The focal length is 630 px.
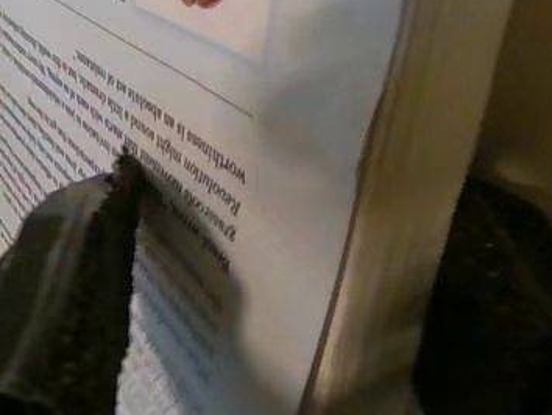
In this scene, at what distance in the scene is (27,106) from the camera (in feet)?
0.487

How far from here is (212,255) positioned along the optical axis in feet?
0.307

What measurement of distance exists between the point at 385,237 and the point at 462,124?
15 mm

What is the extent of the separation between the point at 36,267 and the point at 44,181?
3.32 inches

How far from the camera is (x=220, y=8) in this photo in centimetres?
8.2

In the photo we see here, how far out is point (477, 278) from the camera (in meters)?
0.073

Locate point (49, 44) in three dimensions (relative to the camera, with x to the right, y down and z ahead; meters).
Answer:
(-0.050, -0.036, 0.132)

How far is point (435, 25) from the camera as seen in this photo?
2.42 inches

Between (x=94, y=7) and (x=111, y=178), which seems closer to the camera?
(x=111, y=178)

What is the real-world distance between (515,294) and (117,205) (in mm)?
48

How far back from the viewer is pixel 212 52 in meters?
0.085

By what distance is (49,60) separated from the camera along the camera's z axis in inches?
5.27

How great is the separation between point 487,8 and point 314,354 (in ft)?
0.146

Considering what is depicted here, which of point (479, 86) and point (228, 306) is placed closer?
point (479, 86)

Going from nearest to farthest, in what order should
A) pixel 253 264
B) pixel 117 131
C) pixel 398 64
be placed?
pixel 398 64 < pixel 253 264 < pixel 117 131

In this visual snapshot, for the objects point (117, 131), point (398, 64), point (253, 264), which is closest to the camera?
point (398, 64)

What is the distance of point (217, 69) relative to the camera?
0.280ft

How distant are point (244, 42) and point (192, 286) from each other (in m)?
0.040

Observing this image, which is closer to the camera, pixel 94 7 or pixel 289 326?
pixel 289 326

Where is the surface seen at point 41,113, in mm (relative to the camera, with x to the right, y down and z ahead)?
(-55, -22, 141)

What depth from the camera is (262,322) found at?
86 millimetres

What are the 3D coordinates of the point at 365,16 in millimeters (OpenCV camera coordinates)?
(9, -20, 64)
